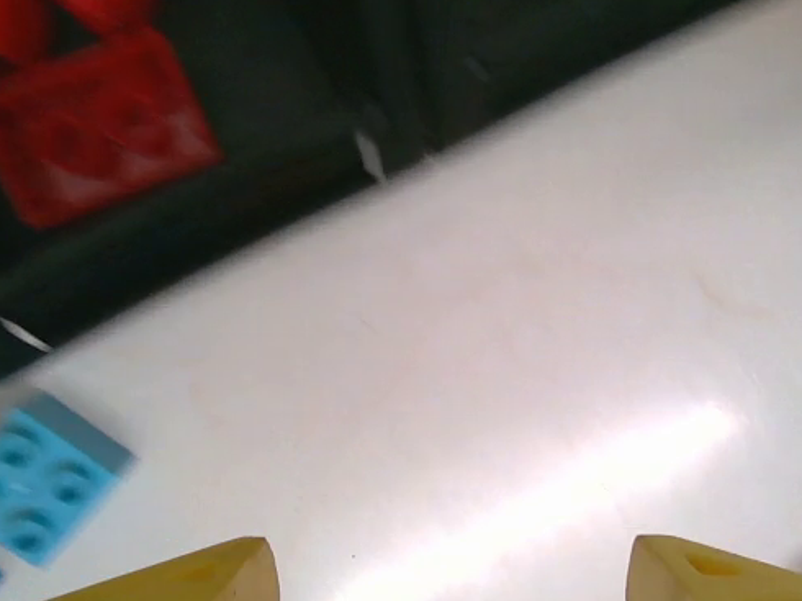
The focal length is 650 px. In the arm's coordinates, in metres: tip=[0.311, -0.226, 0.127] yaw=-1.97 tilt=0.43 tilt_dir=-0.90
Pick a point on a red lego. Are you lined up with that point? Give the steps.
Red lego: at (82, 123)
Going straight down, the gripper lands at: (375, 419)
Error right in the image ≈ -0.071 m
Error up in the image ≈ 0.081 m
Image right, in the arm's axes = (cos(yaw), sin(yaw)) = (cos(-1.97), sin(-1.97)) = (-0.389, -0.921)
Image up, in the arm's axes = (-sin(yaw), cos(yaw)) = (0.921, -0.389)
Move = error right * image right + error up * image up = -0.071 * (-0.389, -0.921) + 0.081 * (0.921, -0.389) = (0.102, 0.034) m
Target = tip + move = (0.311, -0.226) + (0.102, 0.034) = (0.413, -0.192) m
Distance to move = sqrt(0.102^2 + 0.034^2) = 0.108 m
Lined up (within 0.02 m)? 0.108 >= 0.02, so no
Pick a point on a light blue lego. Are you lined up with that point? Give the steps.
Light blue lego: at (23, 474)
Going straight down, the gripper lands at: (375, 419)
Error right in the image ≈ -0.092 m
Error up in the image ≈ -0.005 m
Image right, in the arm's axes = (cos(yaw), sin(yaw)) = (cos(-1.97), sin(-1.97)) = (-0.389, -0.921)
Image up, in the arm's axes = (-sin(yaw), cos(yaw)) = (0.921, -0.389)
Move = error right * image right + error up * image up = -0.092 * (-0.389, -0.921) + (-0.005) * (0.921, -0.389) = (0.031, 0.087) m
Target = tip + move = (0.311, -0.226) + (0.031, 0.087) = (0.342, -0.139) m
Distance to move = sqrt(0.031^2 + 0.087^2) = 0.092 m
Lined up (within 0.02 m)? 0.092 >= 0.02, so no
